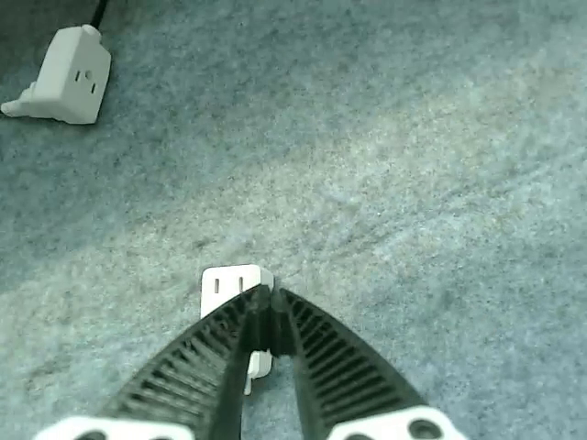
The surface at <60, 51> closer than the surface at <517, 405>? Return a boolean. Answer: false
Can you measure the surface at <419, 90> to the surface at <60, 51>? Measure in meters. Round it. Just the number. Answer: 0.20
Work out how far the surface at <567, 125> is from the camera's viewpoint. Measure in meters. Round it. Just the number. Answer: 0.20
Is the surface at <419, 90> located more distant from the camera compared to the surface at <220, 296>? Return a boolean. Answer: true
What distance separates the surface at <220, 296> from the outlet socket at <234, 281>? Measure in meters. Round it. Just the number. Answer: 0.01
